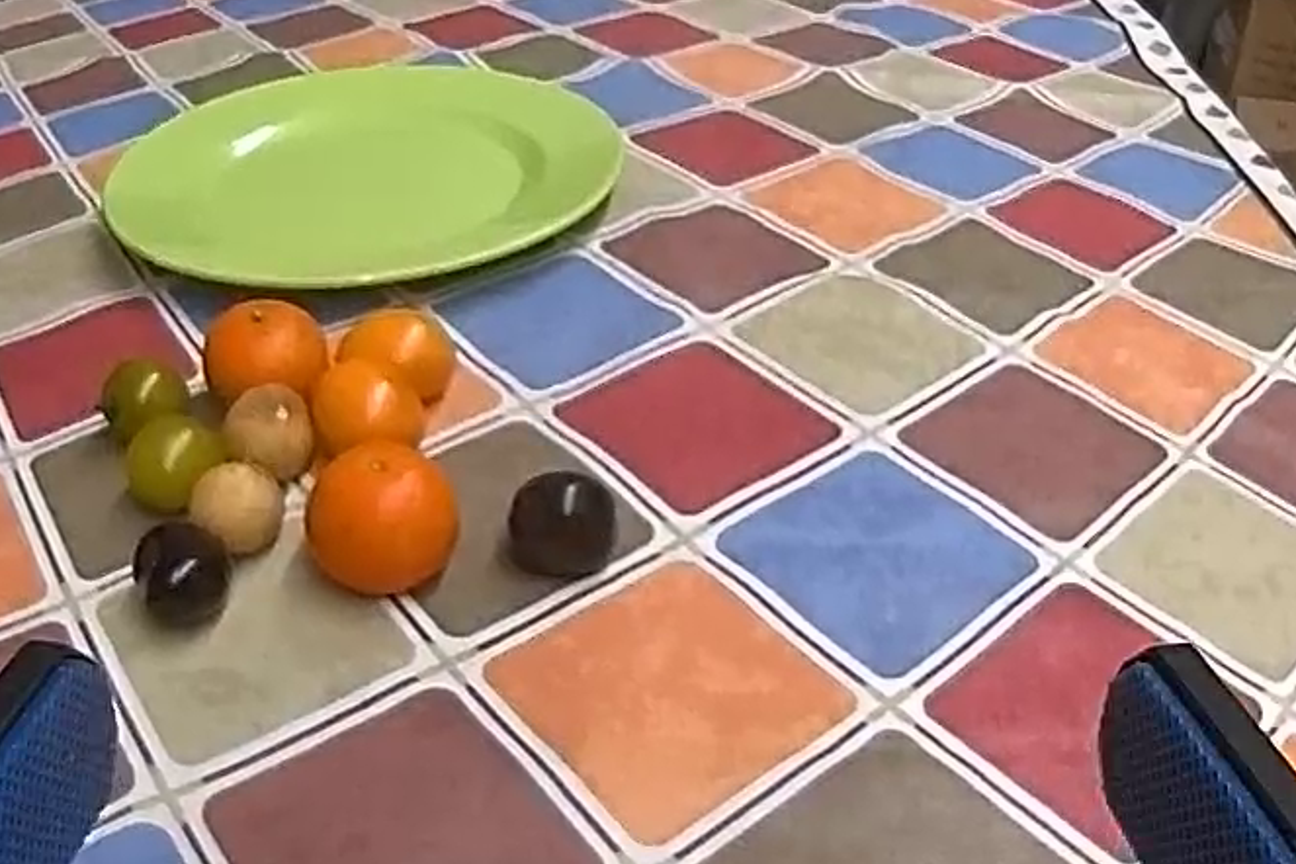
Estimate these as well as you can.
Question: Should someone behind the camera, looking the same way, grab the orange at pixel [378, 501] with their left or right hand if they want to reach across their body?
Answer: right

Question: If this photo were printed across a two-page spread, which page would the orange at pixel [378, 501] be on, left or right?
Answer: left

